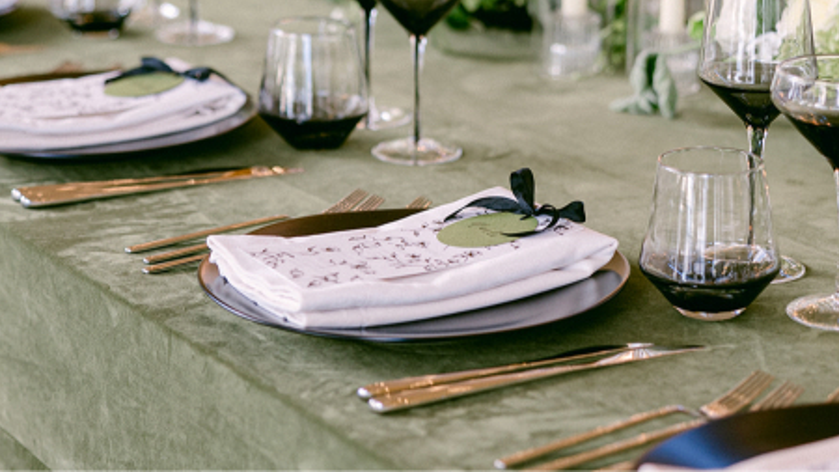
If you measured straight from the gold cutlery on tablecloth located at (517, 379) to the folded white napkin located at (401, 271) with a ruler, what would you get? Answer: 0.13m
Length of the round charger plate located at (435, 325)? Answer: 0.26m
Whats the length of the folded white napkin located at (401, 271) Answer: 0.24m
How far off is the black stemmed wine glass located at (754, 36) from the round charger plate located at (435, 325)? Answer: 0.28m
